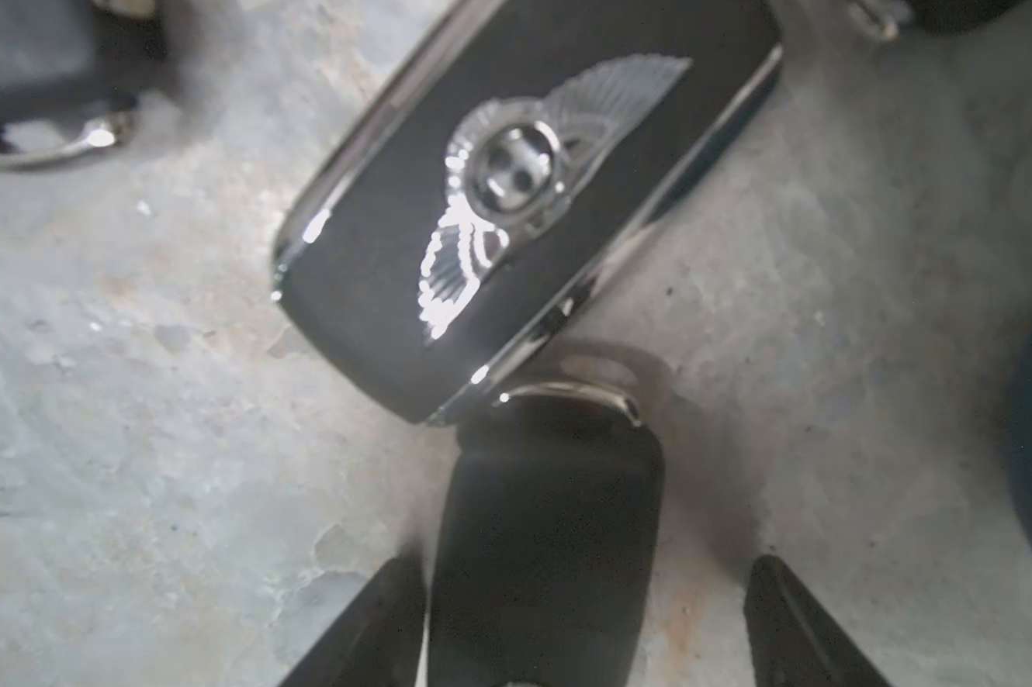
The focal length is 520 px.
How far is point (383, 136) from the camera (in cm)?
6.2
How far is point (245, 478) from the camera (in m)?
0.09
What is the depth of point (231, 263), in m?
0.08
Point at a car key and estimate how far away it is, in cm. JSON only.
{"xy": [594, 70], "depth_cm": 6.0}
